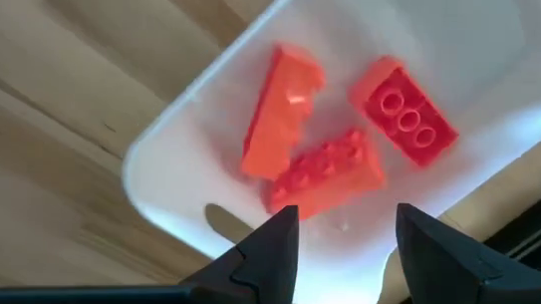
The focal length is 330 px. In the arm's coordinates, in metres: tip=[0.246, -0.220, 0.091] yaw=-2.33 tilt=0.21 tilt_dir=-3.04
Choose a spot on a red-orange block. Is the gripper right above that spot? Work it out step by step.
Red-orange block: at (335, 171)
Where the gripper would land: (313, 117)
Gap right in the image ≈ 0.008 m
Gap up in the image ≈ -0.021 m
Image right, in the arm's axes = (cos(yaw), sin(yaw)) = (cos(-2.33), sin(-2.33)) = (-0.688, -0.725)
Image up, in the arm's axes = (-sin(yaw), cos(yaw)) = (0.725, -0.688)
Move = gap right × image right + gap up × image up = 0.008 × (-0.688, -0.725) + (-0.021) × (0.725, -0.688) = (-0.021, 0.009) m
Goal = tip + move = (0.246, -0.220) + (-0.021, 0.009) = (0.225, -0.211) m
Distance to move = √((-0.021)² + 0.009²) = 0.023 m
Lined up (within 0.02 m)? 0.023 ≥ 0.02, so no
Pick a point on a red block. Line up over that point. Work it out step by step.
Red block: at (388, 96)
Where the gripper would land: (313, 117)
Gap right in the image ≈ 0.037 m
Gap up in the image ≈ 0.017 m
Image right, in the arm's axes = (cos(yaw), sin(yaw)) = (cos(-2.33), sin(-2.33)) = (-0.688, -0.725)
Image up, in the arm's axes = (-sin(yaw), cos(yaw)) = (0.725, -0.688)
Move = gap right × image right + gap up × image up = 0.037 × (-0.688, -0.725) + 0.017 × (0.725, -0.688) = (-0.013, -0.039) m
Goal = tip + move = (0.246, -0.220) + (-0.013, -0.039) = (0.233, -0.259) m
Distance to move = √((-0.013)² + (-0.039)²) = 0.041 m
Lined up to begin with (within 0.02 m)? 0.041 ≥ 0.02, so no
